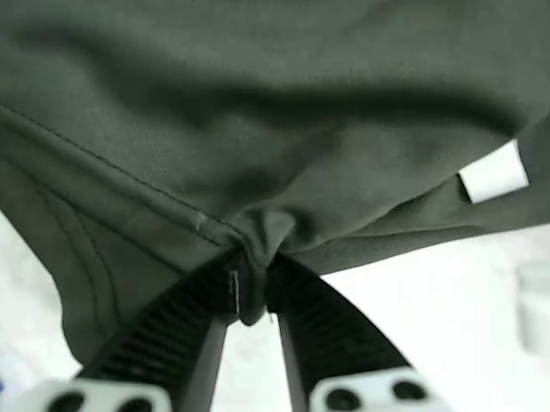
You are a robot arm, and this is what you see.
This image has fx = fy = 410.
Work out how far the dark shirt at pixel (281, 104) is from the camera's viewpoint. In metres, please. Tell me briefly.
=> The dark shirt at pixel (281, 104) sits 0.124 metres from the camera.
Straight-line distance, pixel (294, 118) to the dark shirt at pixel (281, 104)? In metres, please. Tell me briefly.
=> Taking depth into account, pixel (294, 118) and the dark shirt at pixel (281, 104) are 0.006 metres apart.
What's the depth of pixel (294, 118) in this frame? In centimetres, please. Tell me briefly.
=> Relative to the camera, pixel (294, 118) sits at a depth of 12.6 centimetres.
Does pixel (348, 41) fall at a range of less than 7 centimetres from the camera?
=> no
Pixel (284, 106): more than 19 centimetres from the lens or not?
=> no
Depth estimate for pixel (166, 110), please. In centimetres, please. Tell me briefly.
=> The range from the camera to pixel (166, 110) is 12.6 centimetres.
